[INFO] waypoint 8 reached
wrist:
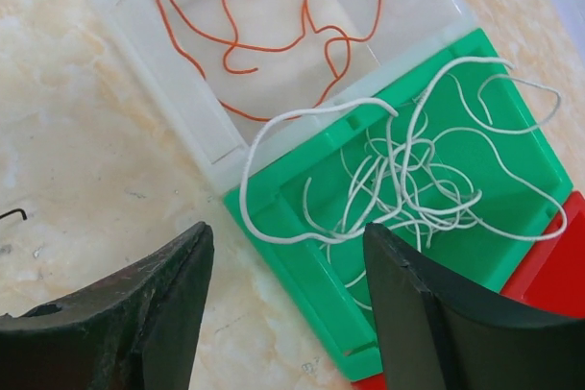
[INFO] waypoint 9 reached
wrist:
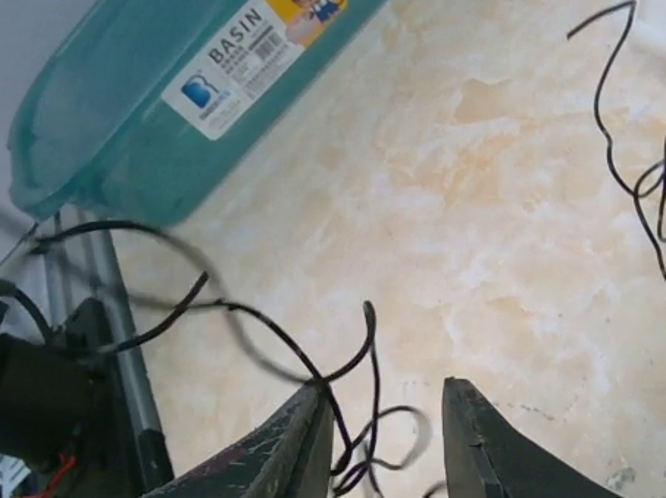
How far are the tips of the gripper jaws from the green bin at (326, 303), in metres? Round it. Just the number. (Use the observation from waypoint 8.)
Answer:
0.08
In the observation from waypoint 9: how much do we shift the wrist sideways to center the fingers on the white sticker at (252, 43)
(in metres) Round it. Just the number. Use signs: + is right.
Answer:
-0.09
